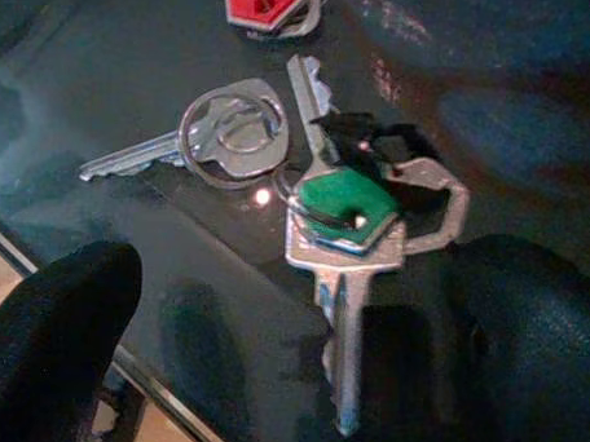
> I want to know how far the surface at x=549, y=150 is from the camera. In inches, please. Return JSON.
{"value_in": 4.4}
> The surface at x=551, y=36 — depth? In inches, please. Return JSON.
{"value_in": 4.7}
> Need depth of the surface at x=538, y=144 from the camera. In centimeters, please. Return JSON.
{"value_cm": 11.3}
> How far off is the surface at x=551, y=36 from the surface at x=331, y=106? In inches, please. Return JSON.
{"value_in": 2.0}
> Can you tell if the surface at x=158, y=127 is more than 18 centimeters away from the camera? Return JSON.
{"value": false}
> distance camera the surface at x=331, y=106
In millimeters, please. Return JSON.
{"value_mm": 119}
